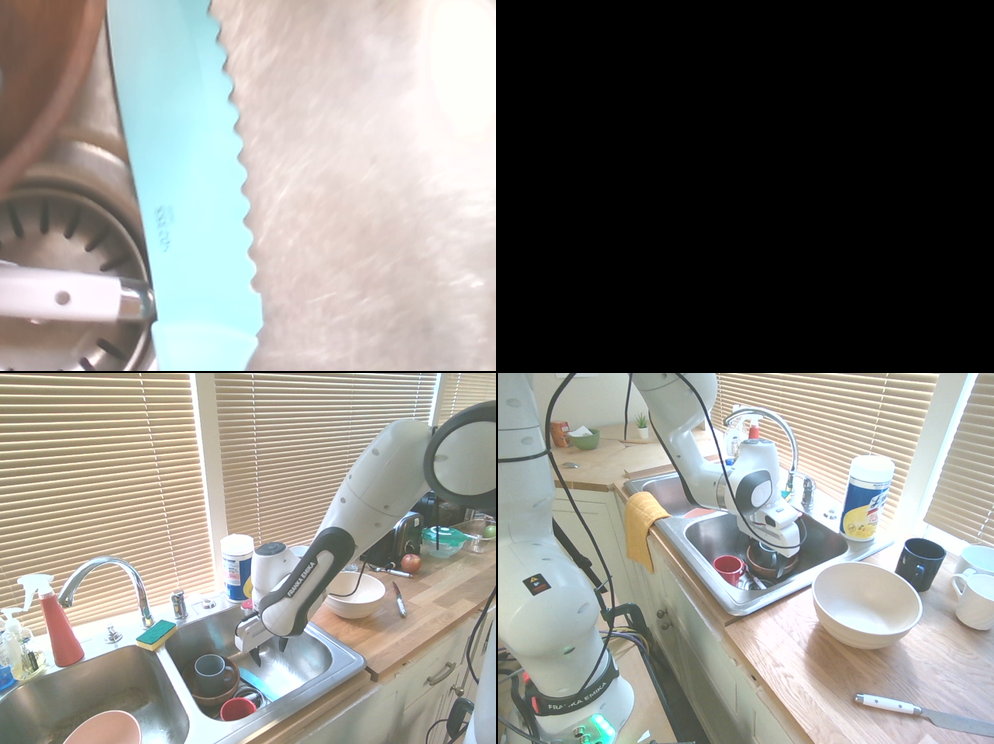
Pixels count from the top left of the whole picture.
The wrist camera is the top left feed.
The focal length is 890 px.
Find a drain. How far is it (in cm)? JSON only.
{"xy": [28, 350], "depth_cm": 29.9}
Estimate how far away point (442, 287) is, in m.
0.300
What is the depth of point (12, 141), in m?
0.252
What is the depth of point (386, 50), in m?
0.308
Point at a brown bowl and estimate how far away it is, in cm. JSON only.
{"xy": [28, 56], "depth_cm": 27.7}
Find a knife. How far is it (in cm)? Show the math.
Location: (186, 188)
Edge pixels: (133, 177), (238, 162)
Apparent size = √((238 − 133)² + (177 − 162)²) = 106 px
True size ≈ 3.6 cm
Depth = focal length × true size / apparent size = 890 × 3.6 / 106 = 30.2 cm
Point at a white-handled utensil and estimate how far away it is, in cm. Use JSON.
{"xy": [15, 292], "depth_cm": 28.4}
